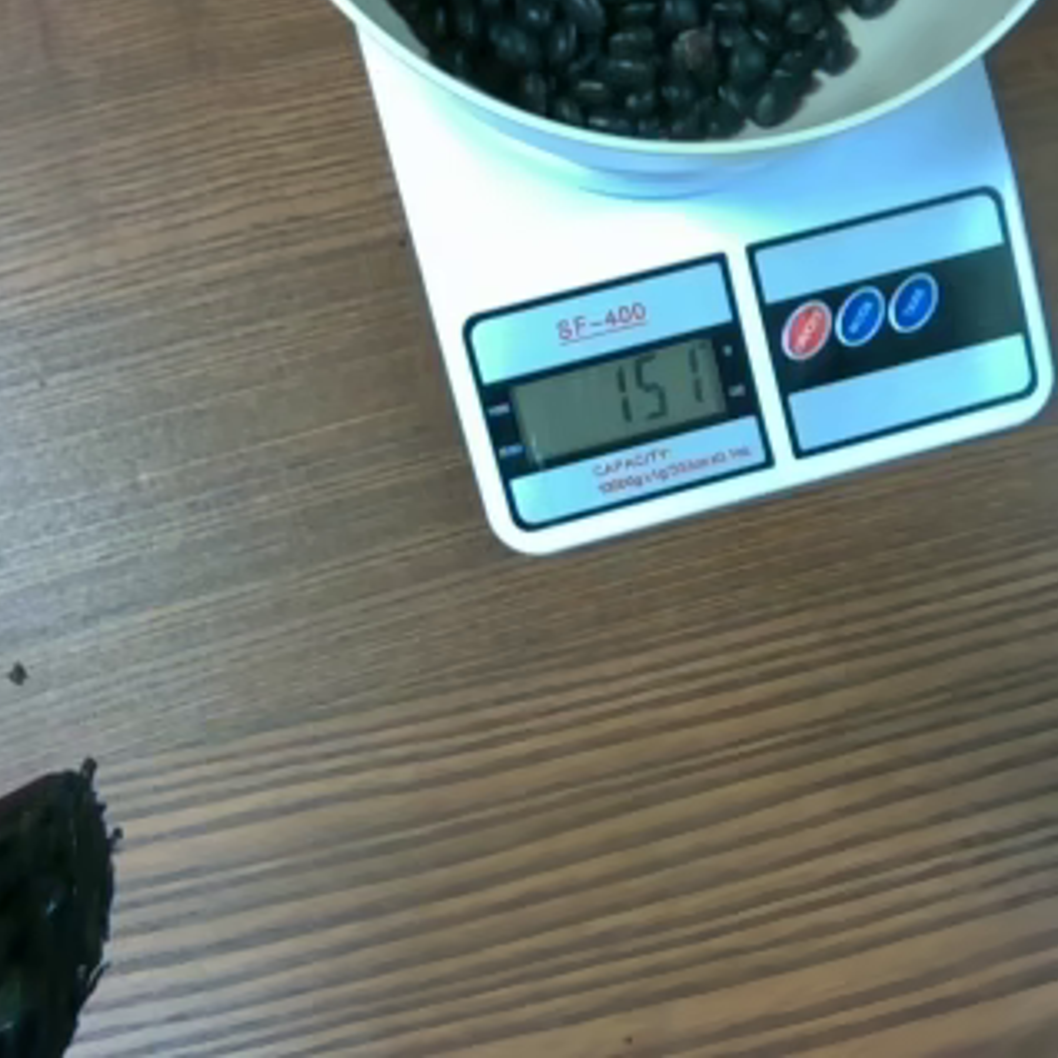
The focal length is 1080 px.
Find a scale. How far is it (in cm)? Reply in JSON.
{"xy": [716, 344], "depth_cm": 27.2}
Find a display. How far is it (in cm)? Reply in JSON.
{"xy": [637, 394], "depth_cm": 27.1}
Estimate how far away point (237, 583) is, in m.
0.280
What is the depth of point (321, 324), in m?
0.283
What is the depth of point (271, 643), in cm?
28.0
